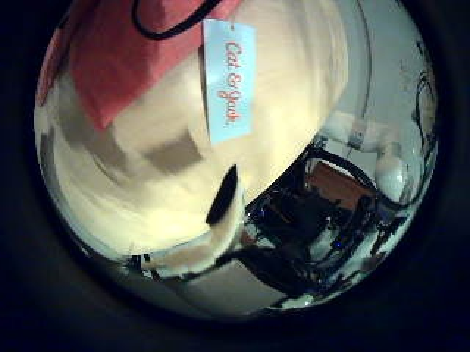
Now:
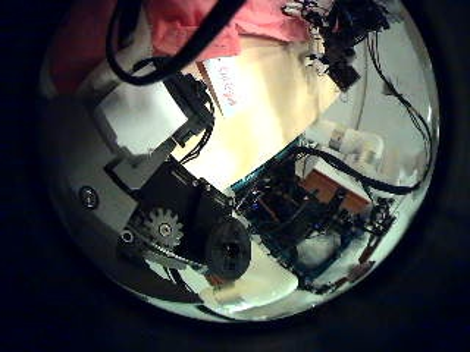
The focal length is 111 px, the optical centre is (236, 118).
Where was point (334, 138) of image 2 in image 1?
[354, 135]
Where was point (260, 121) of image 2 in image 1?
[271, 128]
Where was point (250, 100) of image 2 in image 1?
[252, 94]
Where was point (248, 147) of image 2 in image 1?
[255, 170]
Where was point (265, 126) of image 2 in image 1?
[278, 135]
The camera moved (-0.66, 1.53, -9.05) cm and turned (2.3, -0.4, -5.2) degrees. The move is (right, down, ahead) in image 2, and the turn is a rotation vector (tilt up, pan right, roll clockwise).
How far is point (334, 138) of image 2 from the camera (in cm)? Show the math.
In image 1: (354, 135)
Lens distortion: too large to triangulate
Depth: about 29.6 cm
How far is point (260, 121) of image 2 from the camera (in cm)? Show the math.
In image 1: (271, 128)
Lens distortion: small
With the camera's turn undone = (271, 128) rotated by (-2.3, 0.4, 5.2) degrees = (271, 136)
Parallax in y = 136 - 121 = 15 px
Pixels from centre = 136 - 118 = 18 px
Depth = (focal length * move down - pixels from centre * move ahead) / parallax = (111 * 1.53 - 18 * (-9.05)) / 15 = (169.83 - (-162.9)) / 15 = 332.73 / 15 = 22.2 cm
